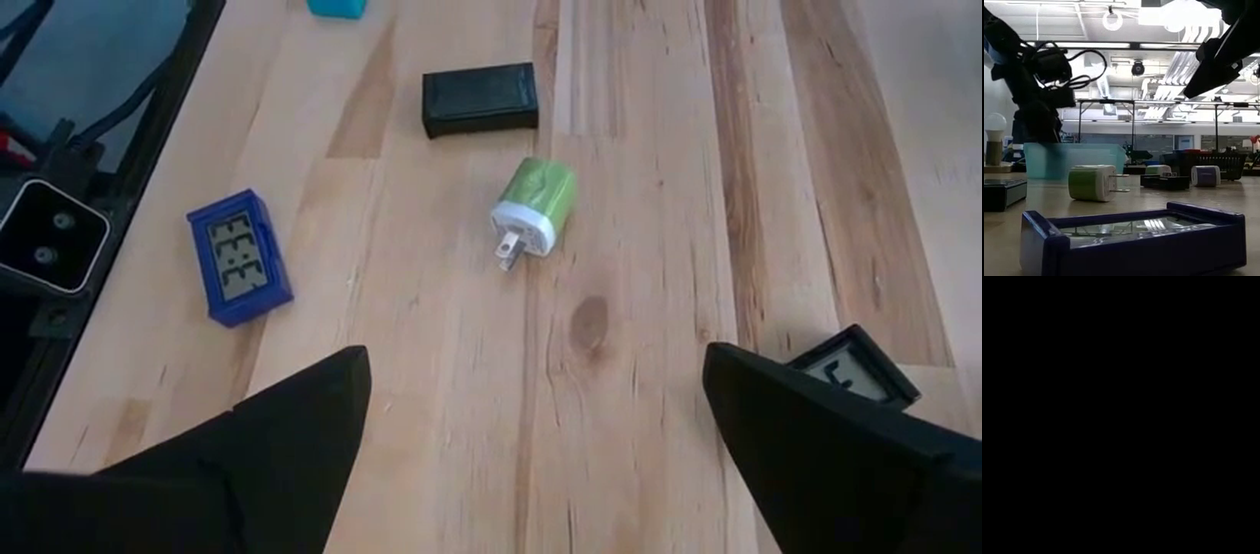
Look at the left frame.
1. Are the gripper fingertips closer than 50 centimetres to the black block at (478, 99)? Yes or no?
Yes
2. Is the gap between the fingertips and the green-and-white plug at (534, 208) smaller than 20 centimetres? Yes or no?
Yes
